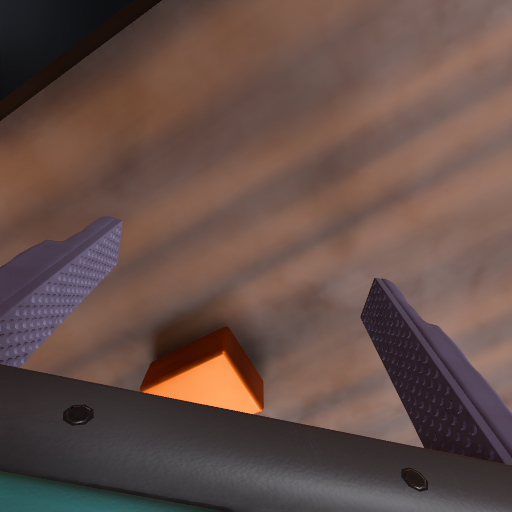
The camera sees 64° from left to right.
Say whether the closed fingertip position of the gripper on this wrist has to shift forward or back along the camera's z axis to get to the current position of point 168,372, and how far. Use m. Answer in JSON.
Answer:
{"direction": "forward", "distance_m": 0.031}

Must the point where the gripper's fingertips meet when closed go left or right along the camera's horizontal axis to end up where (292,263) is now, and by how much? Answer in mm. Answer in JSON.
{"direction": "right", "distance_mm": 27}

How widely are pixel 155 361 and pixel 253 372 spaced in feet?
0.209

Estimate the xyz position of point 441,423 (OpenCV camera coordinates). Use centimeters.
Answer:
(5.7, 5.2, 12.6)

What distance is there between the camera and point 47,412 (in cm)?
6.6

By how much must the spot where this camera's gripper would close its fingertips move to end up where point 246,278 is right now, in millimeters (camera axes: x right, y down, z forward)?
(-1, 6, 40)

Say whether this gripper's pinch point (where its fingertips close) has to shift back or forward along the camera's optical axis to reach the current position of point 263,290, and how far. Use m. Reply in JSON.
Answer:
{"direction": "forward", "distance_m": 0.042}

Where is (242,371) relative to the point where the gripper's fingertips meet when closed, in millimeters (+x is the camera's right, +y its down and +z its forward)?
(-3, 61, 33)

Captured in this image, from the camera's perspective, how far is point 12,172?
0.228 meters

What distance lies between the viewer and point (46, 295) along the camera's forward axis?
13.0cm

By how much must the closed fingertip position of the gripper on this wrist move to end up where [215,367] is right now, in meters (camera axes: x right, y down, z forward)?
(-0.018, 0.057, 0.026)

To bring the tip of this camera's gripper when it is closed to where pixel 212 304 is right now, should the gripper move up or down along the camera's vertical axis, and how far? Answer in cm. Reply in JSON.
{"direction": "down", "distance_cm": 2.3}

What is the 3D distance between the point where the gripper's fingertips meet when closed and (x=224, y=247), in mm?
38

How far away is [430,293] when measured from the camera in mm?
250

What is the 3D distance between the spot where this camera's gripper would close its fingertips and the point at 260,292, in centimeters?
4.6

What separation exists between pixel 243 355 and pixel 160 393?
0.178 feet

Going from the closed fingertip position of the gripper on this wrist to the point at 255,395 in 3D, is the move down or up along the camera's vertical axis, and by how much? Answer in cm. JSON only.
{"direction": "down", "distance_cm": 7.6}

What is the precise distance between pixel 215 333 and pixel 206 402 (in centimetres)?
4.1

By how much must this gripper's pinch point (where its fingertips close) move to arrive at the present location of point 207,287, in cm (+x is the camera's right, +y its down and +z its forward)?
(-2.5, 1.2, 4.2)

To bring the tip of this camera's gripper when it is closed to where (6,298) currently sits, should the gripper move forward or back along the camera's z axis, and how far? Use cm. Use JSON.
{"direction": "back", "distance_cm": 9.5}
